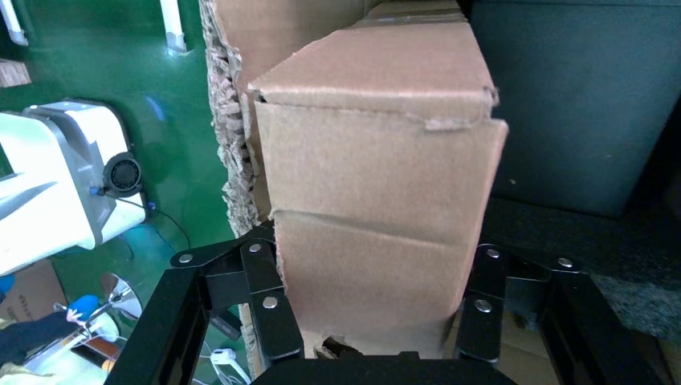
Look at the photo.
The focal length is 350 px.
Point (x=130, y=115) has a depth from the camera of 1.41 m.
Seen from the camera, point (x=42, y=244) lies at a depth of 1.36 m.
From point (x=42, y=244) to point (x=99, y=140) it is 0.46 m.
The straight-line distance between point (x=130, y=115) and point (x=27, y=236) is 0.59 m.
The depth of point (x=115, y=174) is 1.44 m.
